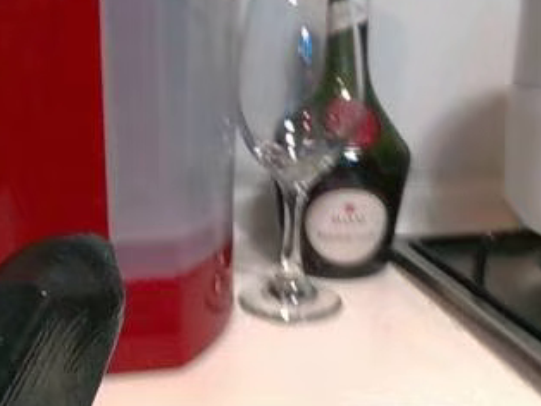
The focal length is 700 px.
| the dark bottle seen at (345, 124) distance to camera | 0.46 m. |
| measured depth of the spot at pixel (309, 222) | 0.48 m. |
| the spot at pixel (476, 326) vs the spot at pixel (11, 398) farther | The spot at pixel (476, 326). |
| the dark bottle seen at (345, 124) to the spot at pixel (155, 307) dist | 0.18 m. |
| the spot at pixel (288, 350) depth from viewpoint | 0.39 m. |
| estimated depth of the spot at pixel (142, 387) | 0.34 m. |
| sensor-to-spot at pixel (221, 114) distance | 0.38 m. |
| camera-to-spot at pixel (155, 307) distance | 0.36 m. |
